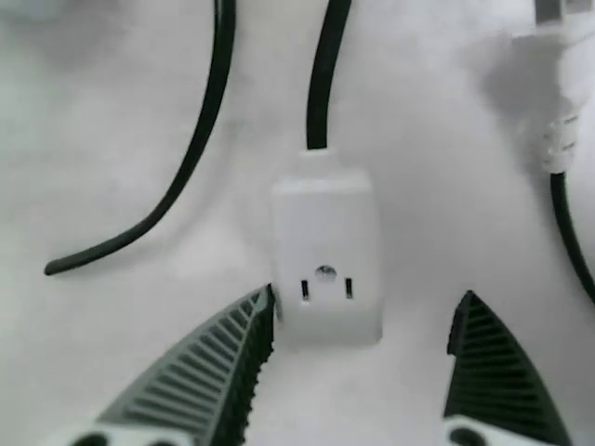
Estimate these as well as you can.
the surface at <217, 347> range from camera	0.101m
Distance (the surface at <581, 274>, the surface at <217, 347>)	0.108m
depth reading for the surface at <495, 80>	0.103m
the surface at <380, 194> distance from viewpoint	0.116m
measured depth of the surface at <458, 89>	0.104m
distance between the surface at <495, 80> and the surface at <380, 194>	0.039m
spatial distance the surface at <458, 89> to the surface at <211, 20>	0.061m
